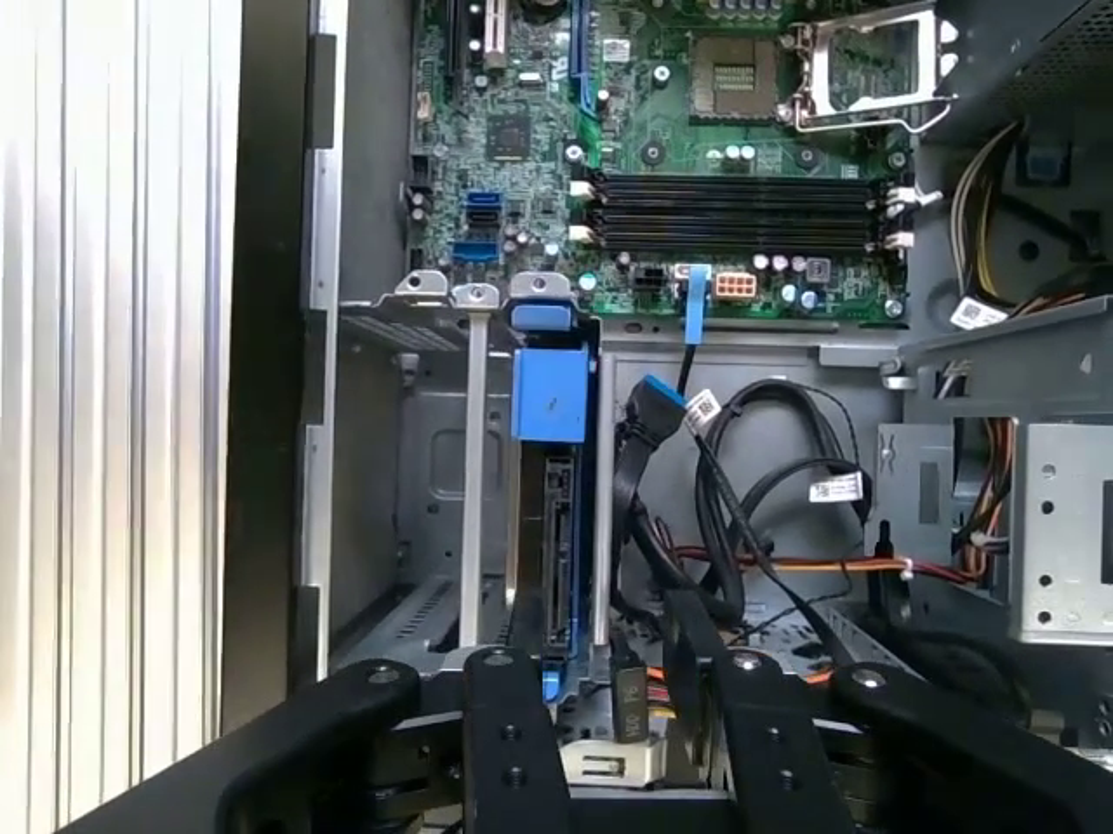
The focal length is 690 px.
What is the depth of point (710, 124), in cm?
33.8
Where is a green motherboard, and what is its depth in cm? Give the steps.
Pixel: (644, 103)
Opposite edges: (413, 147), (909, 163)
Size in the image = sqrt((909 - 413)**2 + (163 - 147)**2) = 496 px
True size ~ 24.5 cm
Depth = focal length * true size / size in the image = 690 * 24.5 / 496 = 34.1 cm
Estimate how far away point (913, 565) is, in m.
0.290
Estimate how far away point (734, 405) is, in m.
0.337
